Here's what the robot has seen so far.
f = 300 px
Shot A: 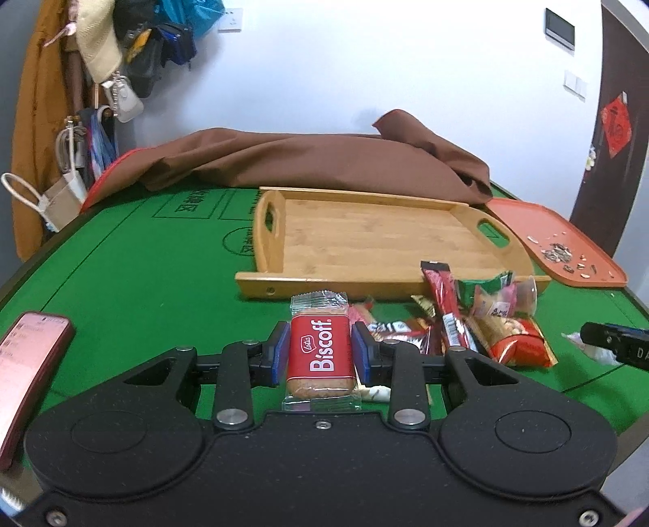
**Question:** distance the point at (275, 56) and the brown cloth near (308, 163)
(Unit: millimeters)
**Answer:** 606 millimeters

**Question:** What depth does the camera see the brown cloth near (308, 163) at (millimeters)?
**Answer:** 534 millimeters

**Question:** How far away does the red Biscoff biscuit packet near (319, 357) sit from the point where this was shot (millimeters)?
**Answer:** 129 millimeters

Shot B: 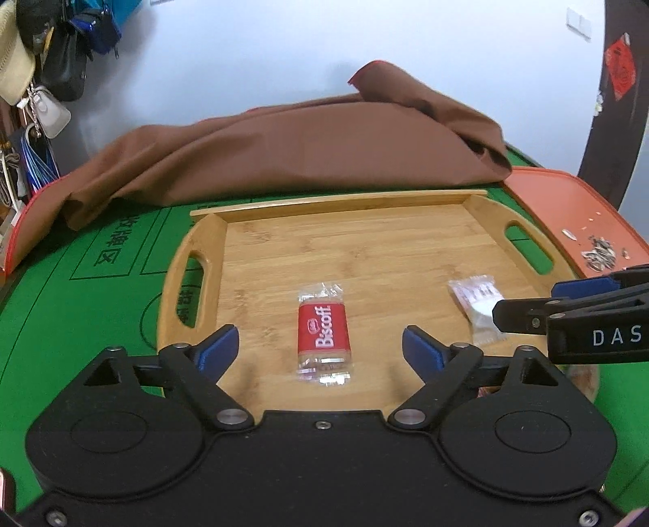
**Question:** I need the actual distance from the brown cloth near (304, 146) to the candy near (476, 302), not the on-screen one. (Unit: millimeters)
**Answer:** 294 millimeters

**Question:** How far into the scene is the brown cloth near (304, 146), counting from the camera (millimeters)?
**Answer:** 389 millimeters

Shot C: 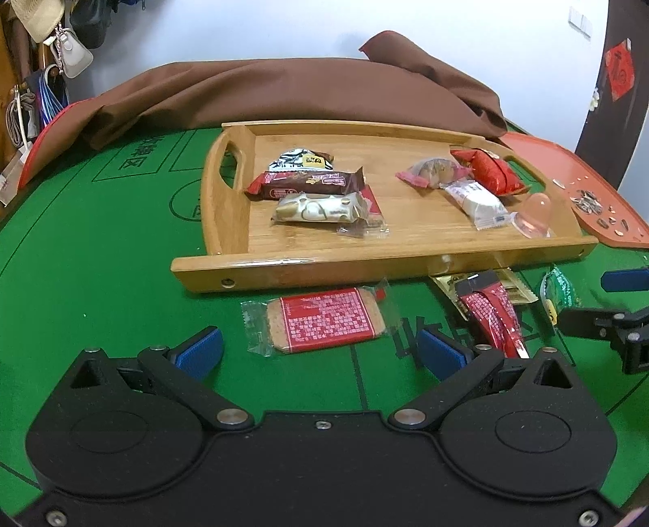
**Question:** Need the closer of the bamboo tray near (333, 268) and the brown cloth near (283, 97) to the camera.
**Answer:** The bamboo tray

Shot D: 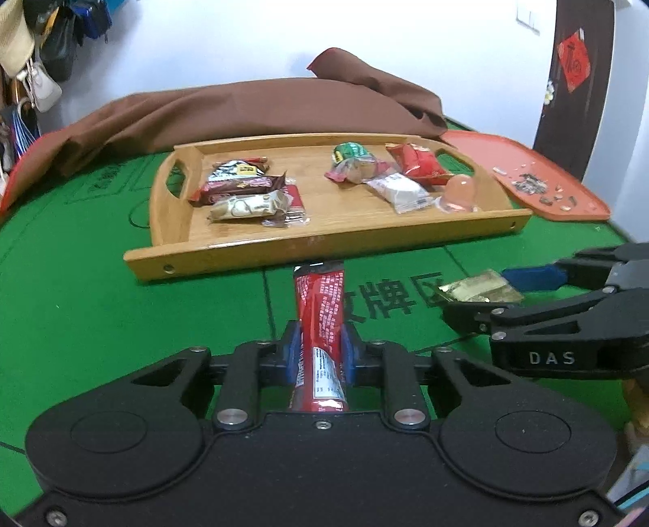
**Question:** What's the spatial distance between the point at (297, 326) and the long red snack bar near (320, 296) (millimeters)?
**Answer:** 44 millimeters

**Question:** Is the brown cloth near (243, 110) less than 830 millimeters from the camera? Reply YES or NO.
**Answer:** YES

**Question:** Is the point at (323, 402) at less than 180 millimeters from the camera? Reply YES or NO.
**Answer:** YES

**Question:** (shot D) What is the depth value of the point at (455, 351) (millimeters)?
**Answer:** 90 millimeters

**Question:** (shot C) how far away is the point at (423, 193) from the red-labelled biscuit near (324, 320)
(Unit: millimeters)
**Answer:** 167 millimeters

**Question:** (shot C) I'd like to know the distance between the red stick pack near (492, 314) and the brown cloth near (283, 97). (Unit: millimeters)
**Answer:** 378 millimeters

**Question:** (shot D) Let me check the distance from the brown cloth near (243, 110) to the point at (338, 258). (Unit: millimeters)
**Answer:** 336 millimeters

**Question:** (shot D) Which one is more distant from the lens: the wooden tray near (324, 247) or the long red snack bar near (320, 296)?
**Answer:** The wooden tray

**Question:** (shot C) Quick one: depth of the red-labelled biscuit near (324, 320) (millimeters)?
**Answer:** 162 millimeters

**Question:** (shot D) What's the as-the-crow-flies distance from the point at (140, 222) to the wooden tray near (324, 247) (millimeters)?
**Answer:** 189 millimeters

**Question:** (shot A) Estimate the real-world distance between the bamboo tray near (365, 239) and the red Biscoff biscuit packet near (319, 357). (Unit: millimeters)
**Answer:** 266 millimeters

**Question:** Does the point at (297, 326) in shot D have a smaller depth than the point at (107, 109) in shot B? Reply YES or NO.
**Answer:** YES

